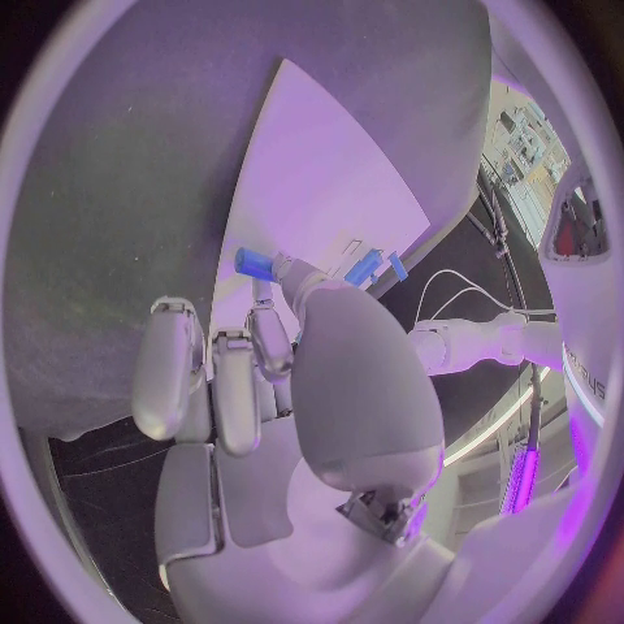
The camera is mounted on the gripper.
Out of the surface at column 341, row 220 and the surface at column 254, row 189, closest to the camera is the surface at column 254, row 189.
When the surface at column 209, row 178 and the surface at column 207, row 299 are compared by camera distance, the farther is the surface at column 207, row 299.
Between the surface at column 167, row 282 and the surface at column 226, row 272, the object deeper in the scene is the surface at column 226, row 272.
Along the camera's viewing axis, the surface at column 264, row 251 is 125 mm out.
A straight line from the surface at column 207, row 299 to the surface at column 264, row 251 would be 61 mm long.
